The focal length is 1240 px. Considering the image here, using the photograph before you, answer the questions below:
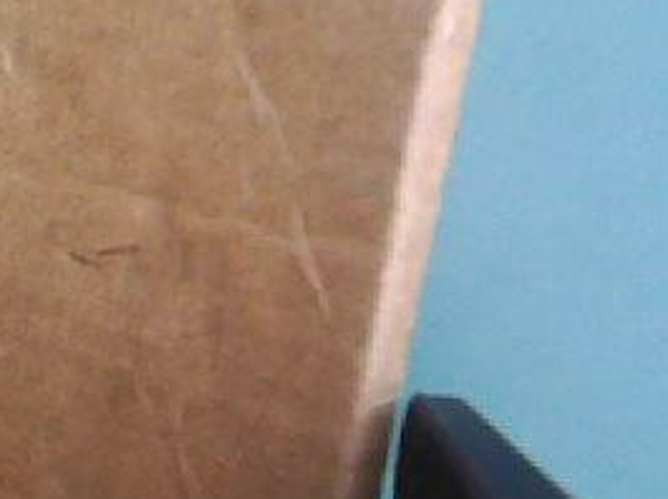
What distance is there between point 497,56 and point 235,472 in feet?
0.416

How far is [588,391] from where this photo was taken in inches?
9.22

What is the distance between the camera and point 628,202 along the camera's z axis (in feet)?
0.764

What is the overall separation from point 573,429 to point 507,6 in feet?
0.250

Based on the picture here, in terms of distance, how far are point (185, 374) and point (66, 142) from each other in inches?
1.21

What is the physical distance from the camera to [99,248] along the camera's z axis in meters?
0.133

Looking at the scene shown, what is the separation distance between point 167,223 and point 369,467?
32mm

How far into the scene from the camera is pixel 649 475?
23.6 cm

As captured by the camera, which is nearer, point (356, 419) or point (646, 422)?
point (356, 419)

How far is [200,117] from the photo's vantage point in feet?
0.418

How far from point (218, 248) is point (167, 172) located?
1.1 cm

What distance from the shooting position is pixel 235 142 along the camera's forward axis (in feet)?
0.411

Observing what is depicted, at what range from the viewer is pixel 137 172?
13.1cm

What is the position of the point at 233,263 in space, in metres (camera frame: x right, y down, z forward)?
(-0.010, 0.001, 0.124)

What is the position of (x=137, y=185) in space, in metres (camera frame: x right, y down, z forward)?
(-0.021, -0.007, 0.131)

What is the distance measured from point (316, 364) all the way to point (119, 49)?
4.2 cm

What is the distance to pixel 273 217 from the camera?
0.402 ft

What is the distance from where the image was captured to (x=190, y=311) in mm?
126

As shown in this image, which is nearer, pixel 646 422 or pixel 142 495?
pixel 142 495

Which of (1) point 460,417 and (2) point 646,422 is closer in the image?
(1) point 460,417

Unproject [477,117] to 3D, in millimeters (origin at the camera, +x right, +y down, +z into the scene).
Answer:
(26, -24, 229)
